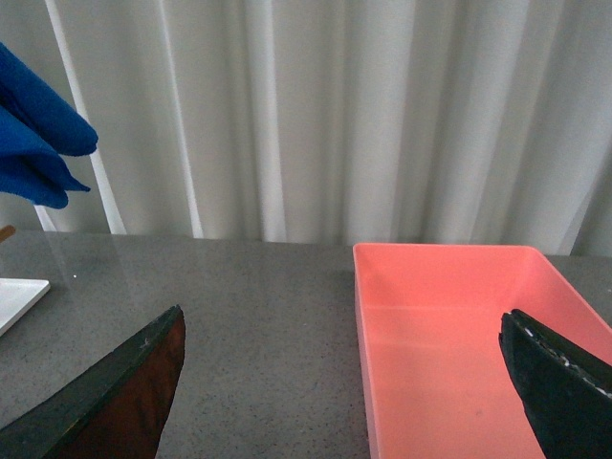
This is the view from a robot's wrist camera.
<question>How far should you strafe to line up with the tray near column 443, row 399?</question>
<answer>Right: 14.3 centimetres</answer>
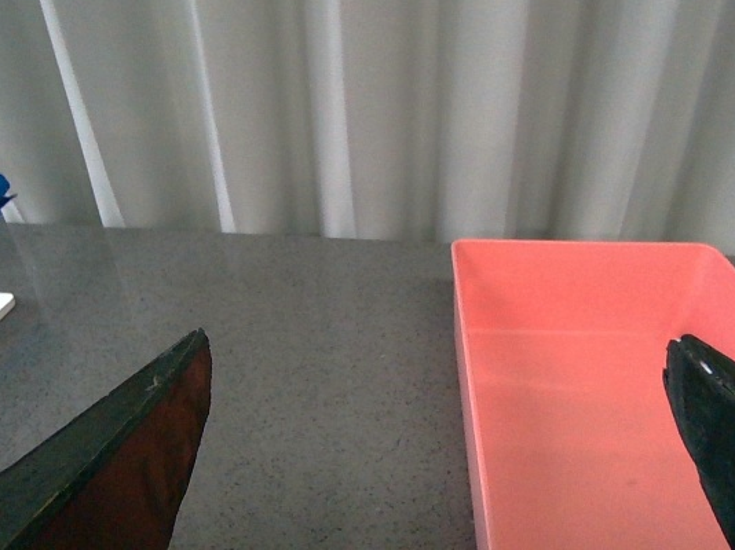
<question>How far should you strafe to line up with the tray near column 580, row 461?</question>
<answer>Right: 14.2 centimetres</answer>
